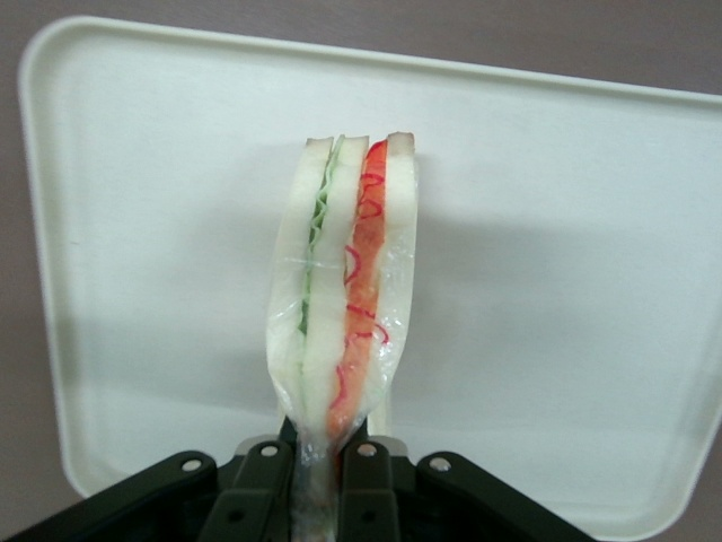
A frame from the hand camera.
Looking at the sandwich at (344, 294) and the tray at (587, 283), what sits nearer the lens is the sandwich.
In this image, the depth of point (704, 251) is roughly 9 inches.
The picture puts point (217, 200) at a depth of 9 inches.
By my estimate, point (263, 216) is 9 inches from the camera.
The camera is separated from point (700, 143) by 9 inches.
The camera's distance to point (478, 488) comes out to 4 inches.
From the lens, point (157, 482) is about 4 inches away.
